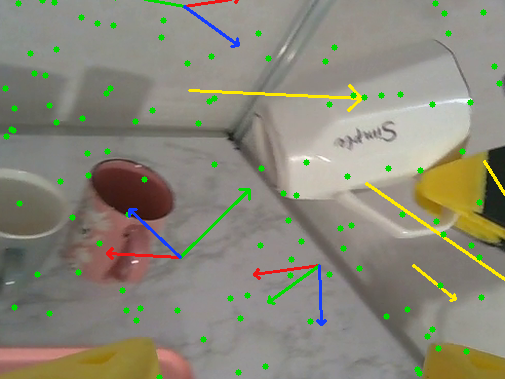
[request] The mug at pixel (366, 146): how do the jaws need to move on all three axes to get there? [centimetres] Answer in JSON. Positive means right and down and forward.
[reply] {"right_cm": 3.9, "down_cm": -0.8, "forward_cm": 14.6}
